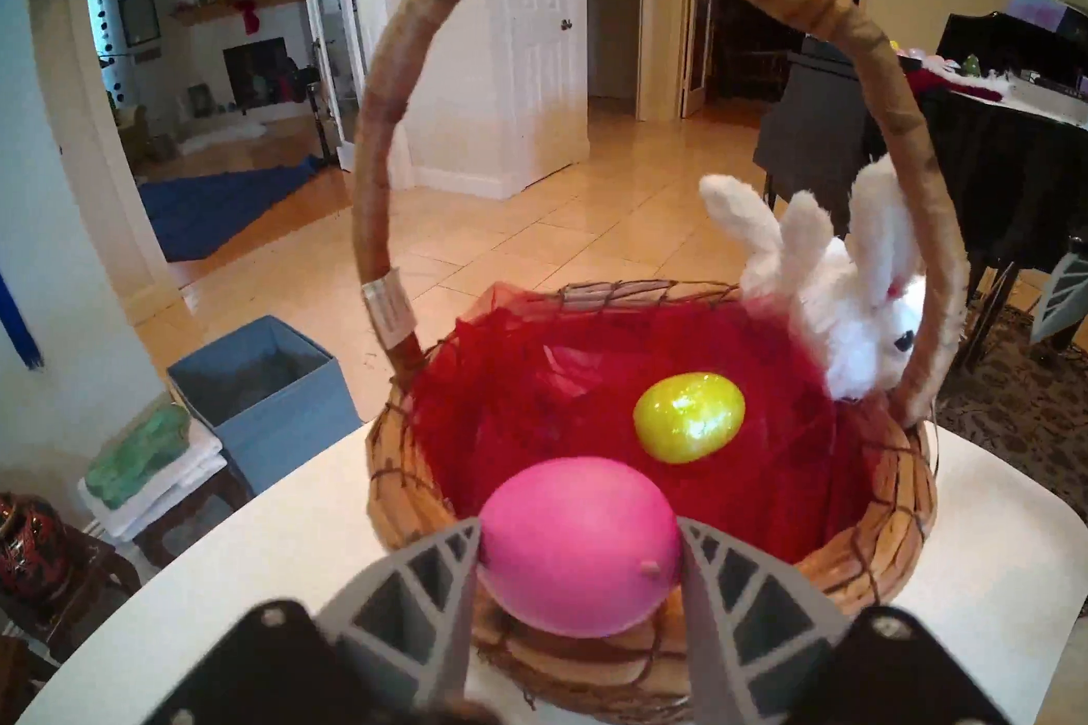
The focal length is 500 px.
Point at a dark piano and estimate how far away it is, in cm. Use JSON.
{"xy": [1042, 151], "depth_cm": 69.6}
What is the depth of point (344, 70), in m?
3.017
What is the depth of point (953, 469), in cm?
33.9
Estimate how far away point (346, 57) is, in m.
2.934
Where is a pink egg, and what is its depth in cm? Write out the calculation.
Location: (580, 546)
Edge pixels: (577, 457), (583, 637)
Span in pixels = √((583 − 577)² + (637 − 457)²) = 180 px
Real span ≈ 4.2 cm
Distance = focal length × real span / span in pixels = 500 × 4.2 / 180 = 11.7 cm
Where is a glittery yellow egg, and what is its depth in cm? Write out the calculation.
Location: (688, 406)
Edge pixels: (637, 436), (742, 394)
Span in pixels = √((742 − 637)² + (436 − 394)²) = 113 px
Real span ≈ 4.4 cm
Distance = focal length × real span / span in pixels = 500 × 4.4 / 113 = 19.5 cm
